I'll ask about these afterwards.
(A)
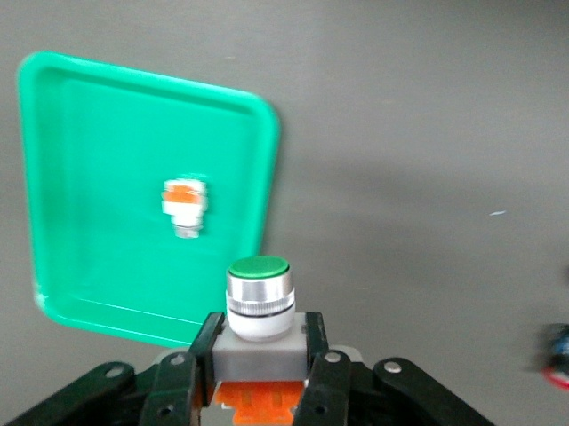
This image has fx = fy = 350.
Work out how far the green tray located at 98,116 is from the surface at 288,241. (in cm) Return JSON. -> {"result_cm": 25.7}
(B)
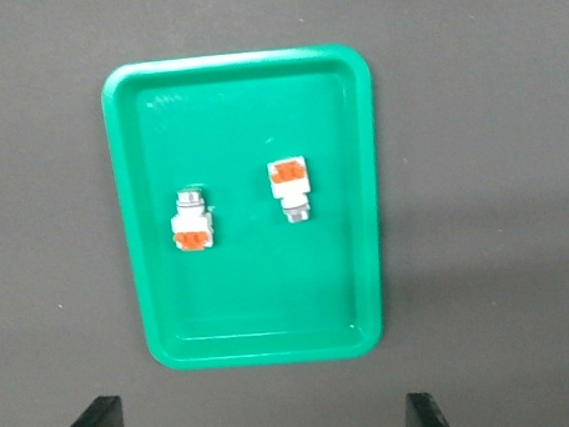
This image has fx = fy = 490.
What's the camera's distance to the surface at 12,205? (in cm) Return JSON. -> {"result_cm": 53.9}
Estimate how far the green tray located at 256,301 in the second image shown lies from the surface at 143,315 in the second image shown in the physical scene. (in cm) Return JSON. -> {"result_cm": 12.5}
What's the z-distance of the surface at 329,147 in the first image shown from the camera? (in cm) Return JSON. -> {"result_cm": 37.5}
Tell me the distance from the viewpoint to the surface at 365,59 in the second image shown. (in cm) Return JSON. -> {"result_cm": 49.3}
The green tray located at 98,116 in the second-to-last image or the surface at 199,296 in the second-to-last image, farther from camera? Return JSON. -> {"result": "surface at 199,296 in the second-to-last image"}
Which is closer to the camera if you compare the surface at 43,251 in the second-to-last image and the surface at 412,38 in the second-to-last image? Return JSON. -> {"result": "surface at 412,38 in the second-to-last image"}
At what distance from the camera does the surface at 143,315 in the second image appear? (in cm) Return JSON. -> {"result_cm": 53.3}
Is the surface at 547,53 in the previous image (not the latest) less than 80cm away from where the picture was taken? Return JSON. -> {"result": true}
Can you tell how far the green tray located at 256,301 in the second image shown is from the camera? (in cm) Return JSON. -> {"result_cm": 55.3}
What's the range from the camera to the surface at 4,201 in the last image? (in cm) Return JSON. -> {"result_cm": 53.8}
